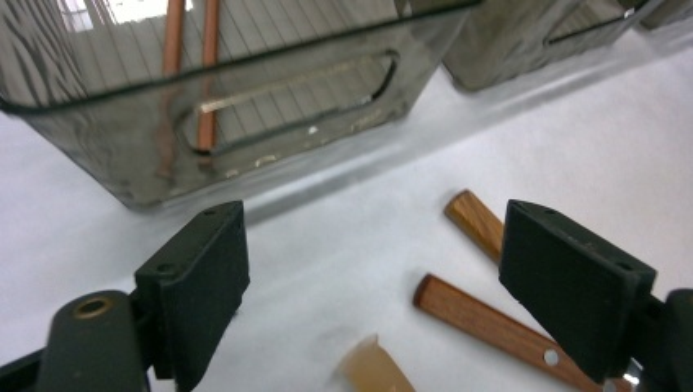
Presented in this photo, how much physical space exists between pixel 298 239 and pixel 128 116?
0.085 meters

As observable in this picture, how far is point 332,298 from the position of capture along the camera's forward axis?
6.04 inches

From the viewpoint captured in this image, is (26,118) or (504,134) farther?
(504,134)

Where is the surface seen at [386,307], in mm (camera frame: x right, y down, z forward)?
(18, 49, 156)

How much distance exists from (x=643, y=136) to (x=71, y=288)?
0.321 metres

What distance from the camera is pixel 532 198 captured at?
0.193 metres

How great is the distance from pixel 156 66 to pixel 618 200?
265 mm

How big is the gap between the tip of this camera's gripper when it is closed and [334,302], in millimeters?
57

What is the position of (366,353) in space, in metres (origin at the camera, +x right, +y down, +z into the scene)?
(0.008, 0.065, 0.146)

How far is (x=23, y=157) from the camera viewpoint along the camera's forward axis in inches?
5.92

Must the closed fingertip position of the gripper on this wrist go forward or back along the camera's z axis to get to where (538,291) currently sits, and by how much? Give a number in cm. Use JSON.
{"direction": "back", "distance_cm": 2.7}

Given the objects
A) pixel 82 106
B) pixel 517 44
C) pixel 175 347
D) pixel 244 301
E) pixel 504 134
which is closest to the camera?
pixel 175 347

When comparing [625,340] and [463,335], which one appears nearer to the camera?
[625,340]

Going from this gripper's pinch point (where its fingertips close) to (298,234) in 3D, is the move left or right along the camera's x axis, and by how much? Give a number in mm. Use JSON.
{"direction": "left", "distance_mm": 31}

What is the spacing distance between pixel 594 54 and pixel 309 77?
0.237m

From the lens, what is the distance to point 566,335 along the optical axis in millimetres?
79

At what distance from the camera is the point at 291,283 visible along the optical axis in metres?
0.152

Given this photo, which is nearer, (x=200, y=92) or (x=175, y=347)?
(x=175, y=347)

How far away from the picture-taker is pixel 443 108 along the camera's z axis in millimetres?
205

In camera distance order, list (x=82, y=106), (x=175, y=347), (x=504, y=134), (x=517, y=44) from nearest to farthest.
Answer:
(x=175, y=347), (x=82, y=106), (x=517, y=44), (x=504, y=134)

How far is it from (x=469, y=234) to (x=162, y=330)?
14.4 cm

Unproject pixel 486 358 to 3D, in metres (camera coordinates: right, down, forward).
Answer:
(0.062, 0.072, 0.156)

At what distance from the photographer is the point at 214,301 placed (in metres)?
0.078

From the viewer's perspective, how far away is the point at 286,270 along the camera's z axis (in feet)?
0.506

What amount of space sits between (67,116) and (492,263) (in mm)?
174

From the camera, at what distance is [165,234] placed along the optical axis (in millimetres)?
150

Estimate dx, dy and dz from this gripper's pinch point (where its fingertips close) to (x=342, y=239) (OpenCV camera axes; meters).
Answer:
(-0.011, 0.012, 0.051)
